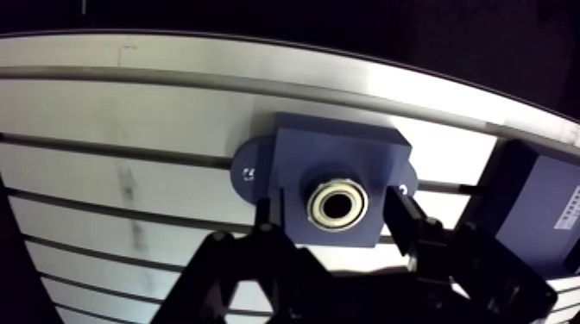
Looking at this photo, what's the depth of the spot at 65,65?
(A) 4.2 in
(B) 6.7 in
(B) 6.7 in
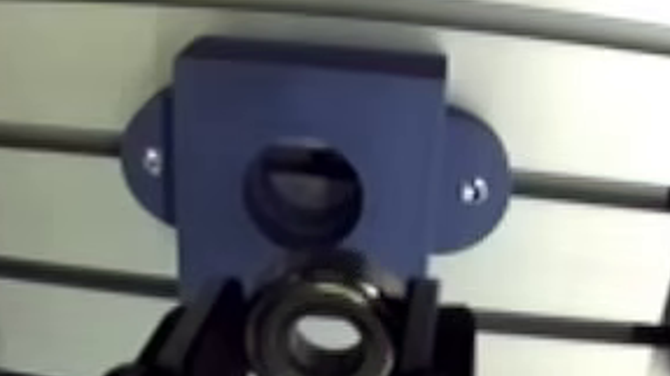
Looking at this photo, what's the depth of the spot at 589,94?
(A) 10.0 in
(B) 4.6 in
(A) 10.0 in
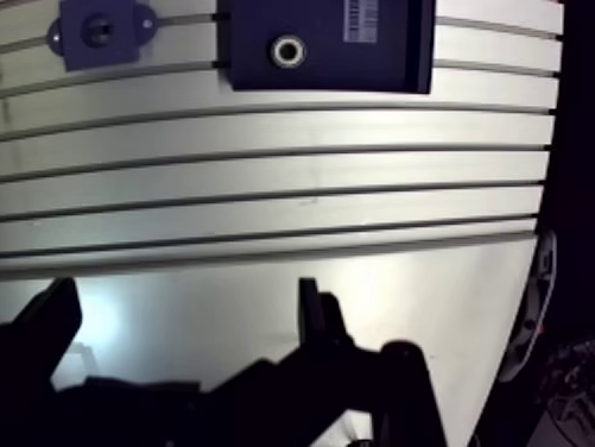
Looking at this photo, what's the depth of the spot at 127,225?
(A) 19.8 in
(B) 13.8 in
(A) 19.8 in
